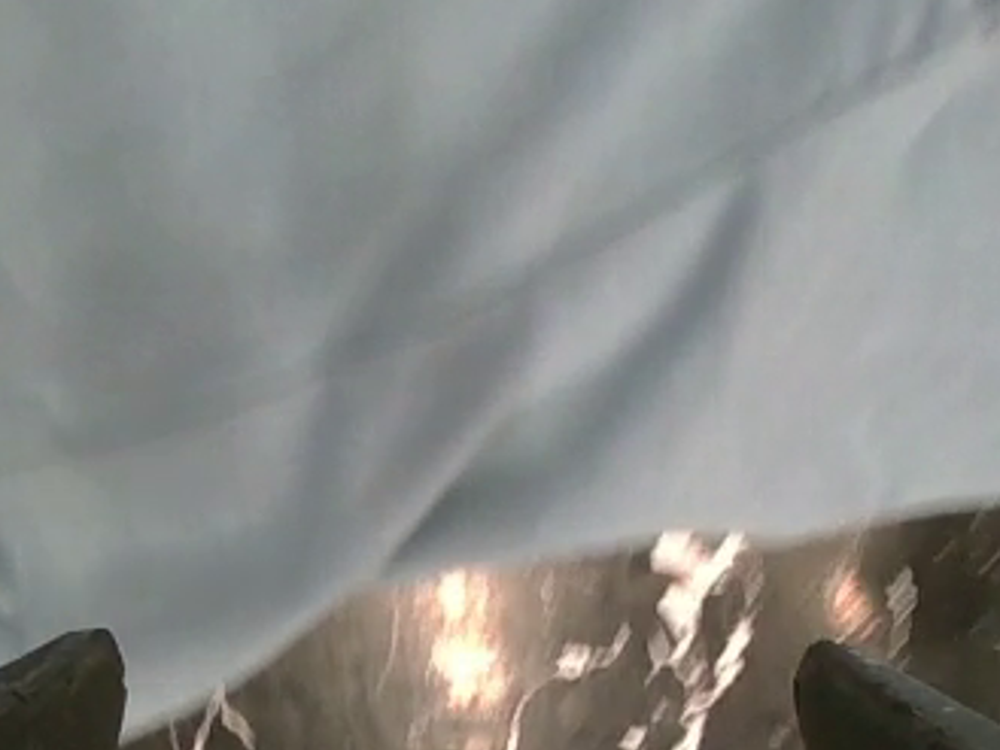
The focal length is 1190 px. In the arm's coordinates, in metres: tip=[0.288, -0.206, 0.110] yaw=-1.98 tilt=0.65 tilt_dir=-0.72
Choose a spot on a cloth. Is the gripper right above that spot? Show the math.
Cloth: at (265, 201)
Going straight down, the gripper lands at: (365, 517)
Offset right in the image ≈ -0.017 m
Offset up in the image ≈ 0.059 m
Image right, in the arm's axes = (cos(yaw), sin(yaw)) = (cos(-1.98), sin(-1.98)) = (-0.398, -0.917)
Image up, in the arm's axes = (-sin(yaw), cos(yaw)) = (0.917, -0.398)
Move = offset right × image right + offset up × image up = -0.017 × (-0.398, -0.917) + 0.059 × (0.917, -0.398) = (0.061, -0.008) m
Target = tip + move = (0.288, -0.206) + (0.061, -0.008) = (0.349, -0.214) m
Length of the move = √(0.061² + (-0.008)²) = 0.062 m
Lined up (within 0.02 m)? 0.062 ≥ 0.02, so no
